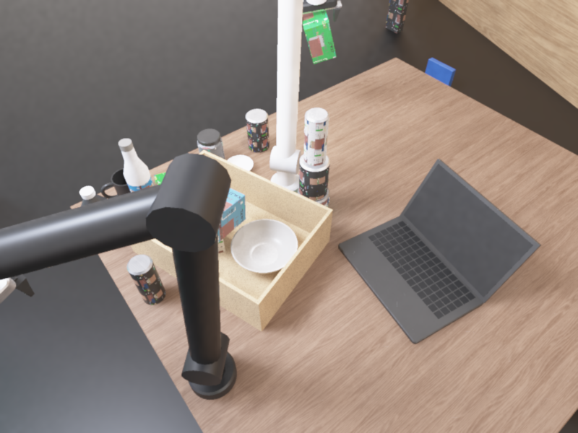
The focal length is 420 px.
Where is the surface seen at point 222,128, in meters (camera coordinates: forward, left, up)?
(2.860, 0.451, 0.592)

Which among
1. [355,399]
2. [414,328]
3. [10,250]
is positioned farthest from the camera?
[414,328]

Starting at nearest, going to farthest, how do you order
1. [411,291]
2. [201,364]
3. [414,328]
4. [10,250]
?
[10,250] < [201,364] < [414,328] < [411,291]

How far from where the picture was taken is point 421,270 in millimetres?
1018

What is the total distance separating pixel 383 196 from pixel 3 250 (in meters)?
0.942

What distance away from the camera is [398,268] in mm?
1022

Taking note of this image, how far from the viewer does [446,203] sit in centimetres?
102.0

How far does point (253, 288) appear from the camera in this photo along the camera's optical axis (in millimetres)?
1000

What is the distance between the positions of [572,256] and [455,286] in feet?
1.092

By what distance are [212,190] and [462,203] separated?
728 millimetres

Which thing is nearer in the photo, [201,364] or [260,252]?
[201,364]

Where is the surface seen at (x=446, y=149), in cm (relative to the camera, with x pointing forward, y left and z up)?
(132.7, -49.4, 20.9)

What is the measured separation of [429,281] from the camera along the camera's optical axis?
999 millimetres

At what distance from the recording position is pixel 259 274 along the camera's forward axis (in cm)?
102.5

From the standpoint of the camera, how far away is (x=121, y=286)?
100.8cm

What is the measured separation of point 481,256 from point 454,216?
0.111 m

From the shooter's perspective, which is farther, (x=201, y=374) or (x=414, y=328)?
(x=414, y=328)

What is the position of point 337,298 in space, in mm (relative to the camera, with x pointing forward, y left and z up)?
(985, -112, -190)

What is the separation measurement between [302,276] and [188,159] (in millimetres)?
616

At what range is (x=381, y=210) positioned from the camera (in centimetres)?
116.3

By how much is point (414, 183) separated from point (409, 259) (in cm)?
28.5

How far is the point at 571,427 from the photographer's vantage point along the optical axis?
1.635 metres
